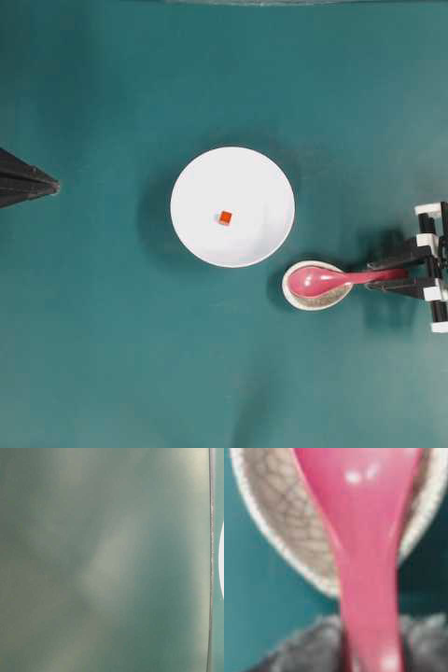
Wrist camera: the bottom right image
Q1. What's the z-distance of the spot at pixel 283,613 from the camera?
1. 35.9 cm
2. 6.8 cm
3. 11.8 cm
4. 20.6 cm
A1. 4

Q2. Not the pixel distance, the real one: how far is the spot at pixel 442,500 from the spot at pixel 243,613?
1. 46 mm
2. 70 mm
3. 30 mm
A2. 2

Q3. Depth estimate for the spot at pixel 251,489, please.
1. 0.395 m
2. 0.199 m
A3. 2

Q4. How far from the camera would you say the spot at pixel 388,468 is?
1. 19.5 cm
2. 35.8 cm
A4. 1

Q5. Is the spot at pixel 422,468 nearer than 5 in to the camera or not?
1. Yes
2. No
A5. 2

